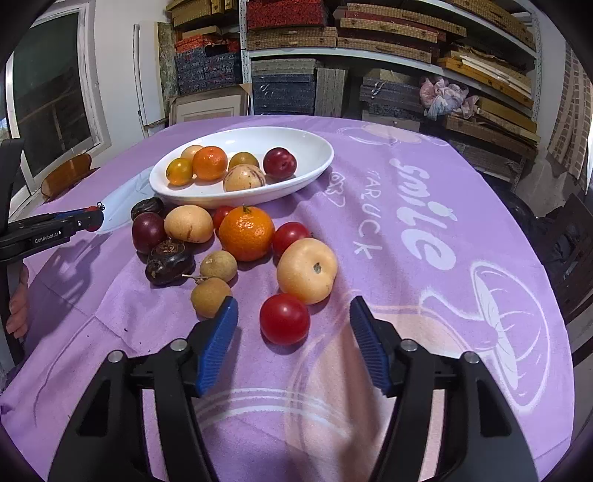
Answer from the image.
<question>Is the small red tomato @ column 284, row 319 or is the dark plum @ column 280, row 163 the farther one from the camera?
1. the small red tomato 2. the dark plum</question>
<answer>2</answer>
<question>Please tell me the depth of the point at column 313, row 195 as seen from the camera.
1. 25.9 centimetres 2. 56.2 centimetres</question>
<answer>1</answer>
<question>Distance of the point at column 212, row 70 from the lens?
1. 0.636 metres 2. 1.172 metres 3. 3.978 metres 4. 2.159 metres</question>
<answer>2</answer>
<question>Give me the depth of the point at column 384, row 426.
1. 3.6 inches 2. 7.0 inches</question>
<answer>1</answer>
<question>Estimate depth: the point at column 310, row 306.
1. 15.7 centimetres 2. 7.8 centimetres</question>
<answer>1</answer>
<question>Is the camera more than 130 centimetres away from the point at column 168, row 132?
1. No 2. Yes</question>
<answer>1</answer>
